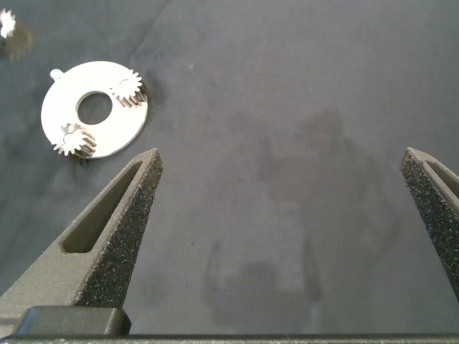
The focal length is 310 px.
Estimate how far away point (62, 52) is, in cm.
44.4
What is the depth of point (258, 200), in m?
0.384
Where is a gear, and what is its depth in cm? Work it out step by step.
Position in the image: (75, 142)
Edge pixels: (69, 153), (83, 128)
Span in pixels = sqrt((83 - 69)^2 + (153 - 128)^2) = 29 px
Physical span ≈ 3.7 cm
Depth = focal length * physical span / span in pixels = 310 * 3.7 / 29 = 39.6 cm
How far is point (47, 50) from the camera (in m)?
0.445
